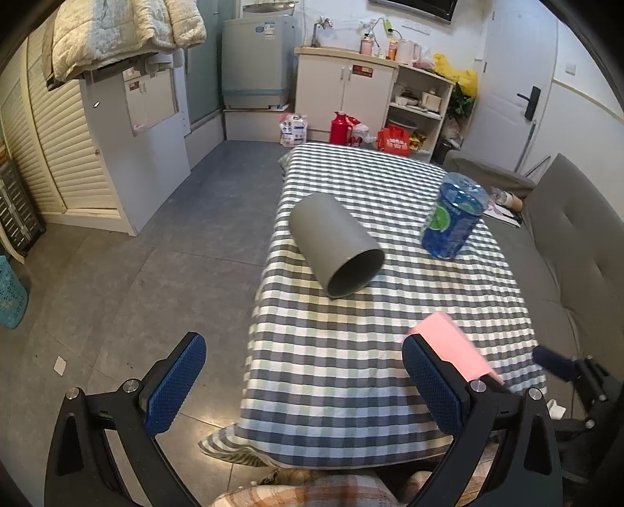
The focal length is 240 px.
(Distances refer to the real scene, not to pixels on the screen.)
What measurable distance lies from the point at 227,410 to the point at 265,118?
1.868 m

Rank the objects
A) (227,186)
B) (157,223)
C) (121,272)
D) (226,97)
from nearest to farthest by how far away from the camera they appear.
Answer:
(121,272)
(157,223)
(227,186)
(226,97)

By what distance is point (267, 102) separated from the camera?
149.9 centimetres

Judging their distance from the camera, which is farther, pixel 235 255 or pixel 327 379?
pixel 235 255

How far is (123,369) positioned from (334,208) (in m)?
0.846

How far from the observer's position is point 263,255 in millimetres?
973

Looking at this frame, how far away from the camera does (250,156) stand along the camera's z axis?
156.0 centimetres

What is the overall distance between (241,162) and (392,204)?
1382 millimetres

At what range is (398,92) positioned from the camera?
1.478 meters

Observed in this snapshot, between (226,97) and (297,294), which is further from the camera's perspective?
(226,97)

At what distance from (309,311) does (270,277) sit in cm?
6.0

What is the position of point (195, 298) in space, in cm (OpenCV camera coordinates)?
(-39.4, 11.5, 81.2)

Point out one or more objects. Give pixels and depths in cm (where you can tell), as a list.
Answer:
- grey cup [336, 246]: 21.5 cm
- grey-and-white checked cloth [351, 351]: 21.8 cm
- grey sofa [577, 242]
- blue plastic bottle [454, 217]: 25.0 cm

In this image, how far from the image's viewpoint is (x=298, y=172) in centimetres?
41.8

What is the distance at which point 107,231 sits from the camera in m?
0.995

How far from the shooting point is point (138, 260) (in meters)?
0.893

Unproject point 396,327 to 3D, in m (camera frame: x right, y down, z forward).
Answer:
(0.098, 0.064, 0.236)

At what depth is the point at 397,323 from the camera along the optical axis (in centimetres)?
23.9
